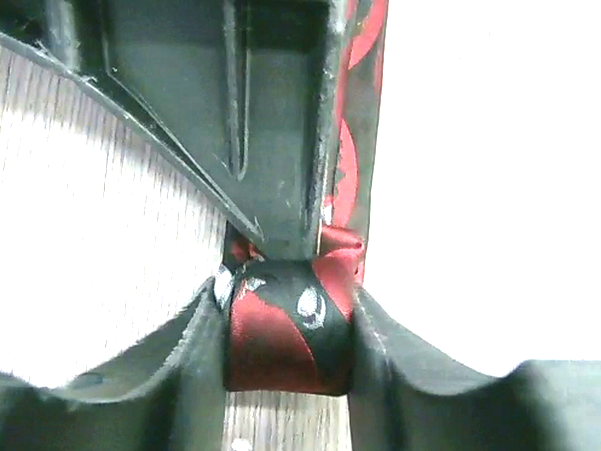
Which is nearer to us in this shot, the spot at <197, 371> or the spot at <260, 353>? the spot at <197, 371>
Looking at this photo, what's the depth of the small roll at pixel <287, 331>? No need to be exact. 12 cm
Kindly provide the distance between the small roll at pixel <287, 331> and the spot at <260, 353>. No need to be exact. 1 cm
